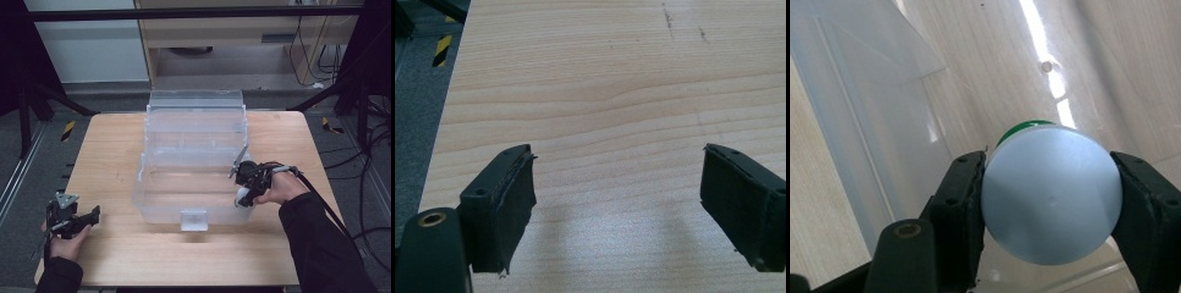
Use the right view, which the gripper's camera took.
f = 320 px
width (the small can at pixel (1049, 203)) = 4.0 cm
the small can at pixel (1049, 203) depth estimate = 8.7 cm
